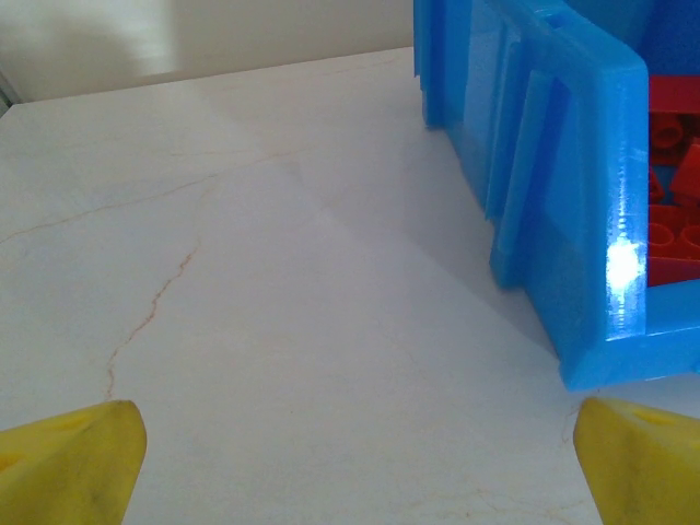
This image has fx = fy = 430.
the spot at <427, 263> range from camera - 210 millimetres.
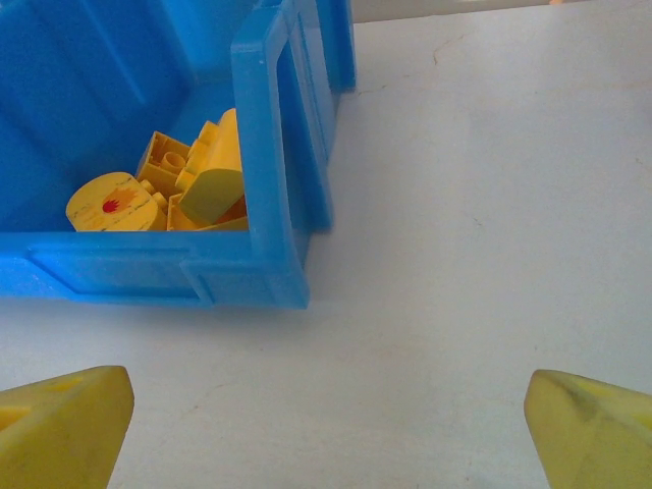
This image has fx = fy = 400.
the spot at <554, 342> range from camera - 156 millimetres.
